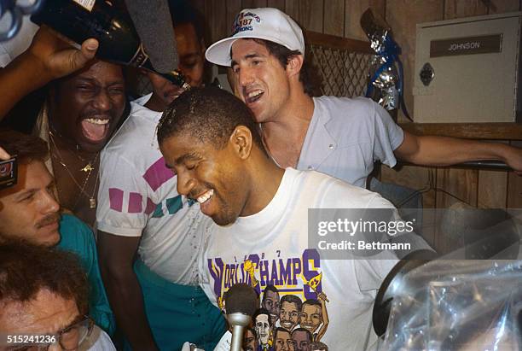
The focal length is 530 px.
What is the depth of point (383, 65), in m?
1.23
